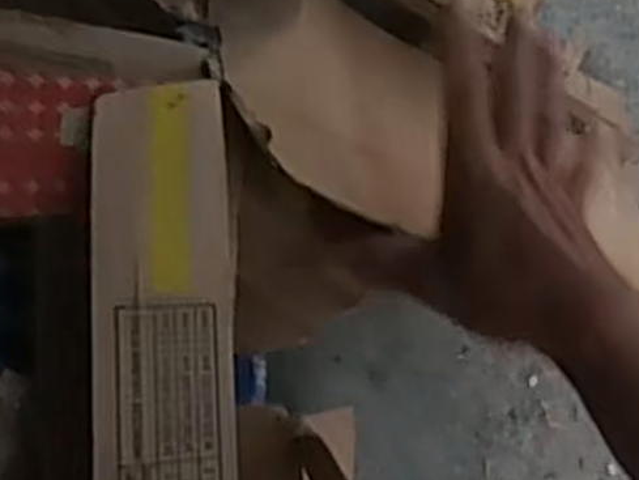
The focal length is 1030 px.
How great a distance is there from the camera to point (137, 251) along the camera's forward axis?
0.433 metres

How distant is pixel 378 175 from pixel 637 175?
0.478 meters

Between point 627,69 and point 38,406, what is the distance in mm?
689

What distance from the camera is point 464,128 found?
48.4 centimetres

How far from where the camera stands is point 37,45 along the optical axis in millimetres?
462

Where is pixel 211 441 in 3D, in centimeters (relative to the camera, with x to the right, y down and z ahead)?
(-4.4, 8.3, 43.6)

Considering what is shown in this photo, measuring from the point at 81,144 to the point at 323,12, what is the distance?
0.626 ft

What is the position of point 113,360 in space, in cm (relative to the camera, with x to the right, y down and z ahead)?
(-8.1, 4.7, 42.4)

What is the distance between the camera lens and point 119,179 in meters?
0.434

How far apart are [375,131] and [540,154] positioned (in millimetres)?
104

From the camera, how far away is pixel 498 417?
967 millimetres

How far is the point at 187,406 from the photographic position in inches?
17.10

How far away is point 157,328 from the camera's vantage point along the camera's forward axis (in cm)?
43.3

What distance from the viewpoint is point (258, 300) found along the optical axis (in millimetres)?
586

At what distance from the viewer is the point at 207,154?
0.452 metres

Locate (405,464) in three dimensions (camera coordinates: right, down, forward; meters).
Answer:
(0.080, 0.206, 0.948)
